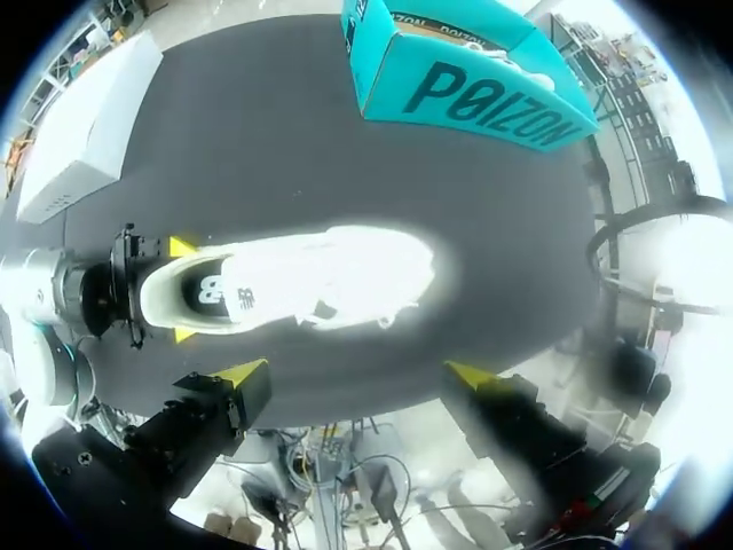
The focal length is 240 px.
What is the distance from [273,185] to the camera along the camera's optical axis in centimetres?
26.0

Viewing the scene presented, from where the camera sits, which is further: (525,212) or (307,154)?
(525,212)

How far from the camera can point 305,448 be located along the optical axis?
2.785 feet

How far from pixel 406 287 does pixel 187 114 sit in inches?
15.36

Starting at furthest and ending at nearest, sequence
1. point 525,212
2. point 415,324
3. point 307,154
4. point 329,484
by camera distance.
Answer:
point 329,484 > point 525,212 > point 415,324 > point 307,154

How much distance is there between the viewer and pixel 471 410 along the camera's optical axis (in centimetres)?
7.5

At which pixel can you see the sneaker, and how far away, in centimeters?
(310,276), 18.5 centimeters

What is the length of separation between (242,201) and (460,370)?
0.278 metres

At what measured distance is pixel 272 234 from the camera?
264 mm

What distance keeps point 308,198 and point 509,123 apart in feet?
1.042

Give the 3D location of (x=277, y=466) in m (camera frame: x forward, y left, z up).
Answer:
(0.737, 0.339, -0.787)

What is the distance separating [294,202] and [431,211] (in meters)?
0.171

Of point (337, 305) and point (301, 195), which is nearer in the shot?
point (337, 305)

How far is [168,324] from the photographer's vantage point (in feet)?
0.526

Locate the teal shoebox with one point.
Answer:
[481, 75]

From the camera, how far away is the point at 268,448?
788 millimetres

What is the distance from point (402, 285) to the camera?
228 millimetres

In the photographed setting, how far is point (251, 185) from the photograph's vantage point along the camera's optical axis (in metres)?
0.255

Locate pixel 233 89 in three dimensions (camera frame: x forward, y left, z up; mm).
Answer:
(236, 184, 274)
